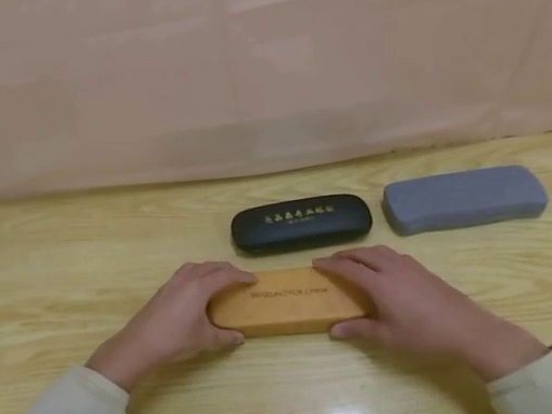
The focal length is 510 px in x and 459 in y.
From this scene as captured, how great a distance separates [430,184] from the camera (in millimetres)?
620

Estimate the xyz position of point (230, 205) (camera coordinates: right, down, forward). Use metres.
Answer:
(-0.059, -0.002, 0.660)

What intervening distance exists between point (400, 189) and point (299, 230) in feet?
0.430

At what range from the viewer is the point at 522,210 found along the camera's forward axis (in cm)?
60.0

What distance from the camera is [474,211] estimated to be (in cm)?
58.4

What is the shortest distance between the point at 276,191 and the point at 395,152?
17.4cm

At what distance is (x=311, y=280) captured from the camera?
0.542 meters

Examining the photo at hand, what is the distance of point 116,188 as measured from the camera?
2.266 ft

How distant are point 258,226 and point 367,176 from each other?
0.171 metres

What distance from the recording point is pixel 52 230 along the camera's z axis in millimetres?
650

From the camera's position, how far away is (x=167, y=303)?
450 mm

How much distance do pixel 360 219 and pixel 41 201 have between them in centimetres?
43.8

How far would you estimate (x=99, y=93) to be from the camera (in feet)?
1.733

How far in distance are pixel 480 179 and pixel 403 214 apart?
0.099 m

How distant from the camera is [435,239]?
61.8cm

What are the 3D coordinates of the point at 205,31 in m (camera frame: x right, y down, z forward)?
(-0.068, -0.189, 0.480)

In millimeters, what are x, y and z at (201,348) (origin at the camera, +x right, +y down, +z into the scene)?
(-68, 141, 463)
